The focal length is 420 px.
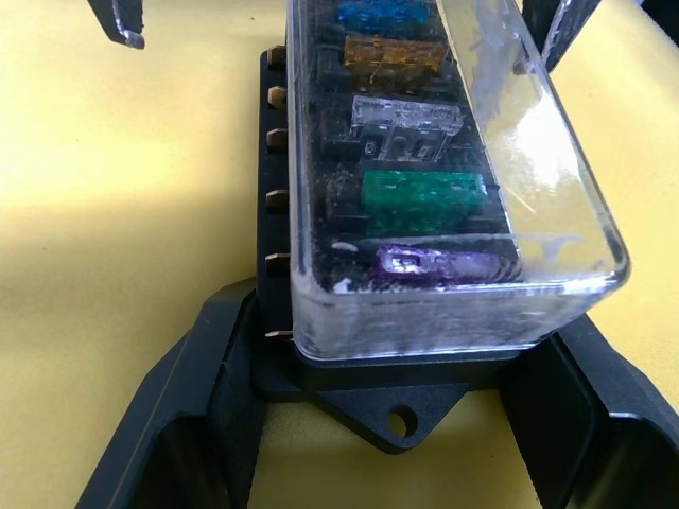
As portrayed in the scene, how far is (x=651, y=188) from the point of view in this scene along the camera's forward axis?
5.01 inches

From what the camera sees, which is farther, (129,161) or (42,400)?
(129,161)

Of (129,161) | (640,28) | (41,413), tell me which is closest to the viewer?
(41,413)

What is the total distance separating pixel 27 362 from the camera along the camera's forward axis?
8.5 cm

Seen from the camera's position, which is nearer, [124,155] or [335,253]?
[335,253]

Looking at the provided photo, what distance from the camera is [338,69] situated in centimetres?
7.7

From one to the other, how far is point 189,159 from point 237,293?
0.190ft

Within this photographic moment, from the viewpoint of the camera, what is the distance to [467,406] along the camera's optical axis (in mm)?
88

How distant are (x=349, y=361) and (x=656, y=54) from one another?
7.64 inches

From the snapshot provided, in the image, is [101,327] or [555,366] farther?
[101,327]

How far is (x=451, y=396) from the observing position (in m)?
0.077

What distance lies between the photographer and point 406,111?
7.2 centimetres

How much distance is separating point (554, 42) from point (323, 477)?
4.09 inches

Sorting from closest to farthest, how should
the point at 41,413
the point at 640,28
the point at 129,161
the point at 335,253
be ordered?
the point at 335,253 → the point at 41,413 → the point at 129,161 → the point at 640,28

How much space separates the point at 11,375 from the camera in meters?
0.084

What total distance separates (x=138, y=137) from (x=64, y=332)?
0.195 feet

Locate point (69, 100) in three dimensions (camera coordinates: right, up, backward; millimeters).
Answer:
(-83, 46, -126)

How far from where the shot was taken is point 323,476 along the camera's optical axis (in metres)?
0.080

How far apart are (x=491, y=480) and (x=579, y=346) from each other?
0.036 metres

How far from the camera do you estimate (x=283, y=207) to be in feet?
0.279

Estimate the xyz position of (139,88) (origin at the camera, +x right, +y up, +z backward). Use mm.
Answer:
(-63, 51, -131)

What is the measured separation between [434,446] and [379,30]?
0.086 meters

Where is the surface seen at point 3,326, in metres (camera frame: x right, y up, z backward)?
(-0.073, -0.017, -0.089)
